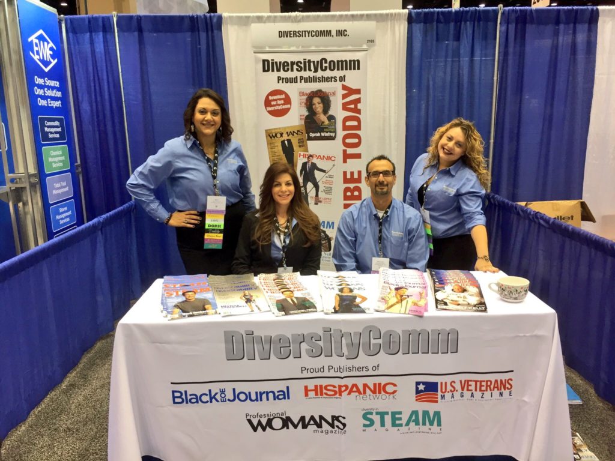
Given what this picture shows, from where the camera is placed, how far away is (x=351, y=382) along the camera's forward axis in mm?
1682

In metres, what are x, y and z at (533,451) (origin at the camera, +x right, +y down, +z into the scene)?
(0.82, 0.81, 1.71)

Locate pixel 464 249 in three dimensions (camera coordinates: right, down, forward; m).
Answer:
(0.91, 0.11, 2.70)

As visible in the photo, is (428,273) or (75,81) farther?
(75,81)

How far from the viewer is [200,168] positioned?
2.66m

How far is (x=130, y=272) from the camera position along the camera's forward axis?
3670 millimetres

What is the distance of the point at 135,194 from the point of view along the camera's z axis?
9.15 ft

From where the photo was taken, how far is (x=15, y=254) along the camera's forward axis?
10.1 feet

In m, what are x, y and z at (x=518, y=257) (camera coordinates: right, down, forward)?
(1.48, 0.19, 3.29)

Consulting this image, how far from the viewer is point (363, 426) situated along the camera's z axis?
172 cm

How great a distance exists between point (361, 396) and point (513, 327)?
59cm

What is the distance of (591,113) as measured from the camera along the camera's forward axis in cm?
381

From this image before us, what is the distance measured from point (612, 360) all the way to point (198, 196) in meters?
2.32

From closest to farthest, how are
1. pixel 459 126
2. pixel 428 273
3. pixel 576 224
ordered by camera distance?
pixel 428 273, pixel 459 126, pixel 576 224

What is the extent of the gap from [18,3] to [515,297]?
10.00 feet

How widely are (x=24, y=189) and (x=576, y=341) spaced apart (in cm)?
338

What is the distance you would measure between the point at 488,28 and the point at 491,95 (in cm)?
51

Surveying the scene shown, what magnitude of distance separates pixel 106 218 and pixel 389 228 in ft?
6.46

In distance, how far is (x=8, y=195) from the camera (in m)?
2.88

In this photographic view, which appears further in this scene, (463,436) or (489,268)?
(489,268)

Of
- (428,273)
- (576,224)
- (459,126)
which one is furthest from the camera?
(576,224)

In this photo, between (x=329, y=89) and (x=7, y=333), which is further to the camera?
(x=329, y=89)

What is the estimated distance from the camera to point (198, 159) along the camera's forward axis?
8.74 feet
